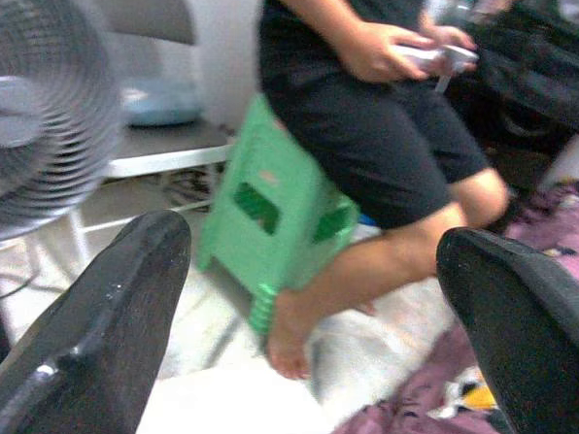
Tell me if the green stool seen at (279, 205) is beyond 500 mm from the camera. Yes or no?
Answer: Yes
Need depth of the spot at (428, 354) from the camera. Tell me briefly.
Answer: Somewhere near 1083 mm.
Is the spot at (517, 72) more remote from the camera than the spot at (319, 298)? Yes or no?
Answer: Yes
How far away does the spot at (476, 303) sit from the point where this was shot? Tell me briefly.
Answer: Roughly 86 mm.
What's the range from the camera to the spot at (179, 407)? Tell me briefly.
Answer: Depth: 839 mm.
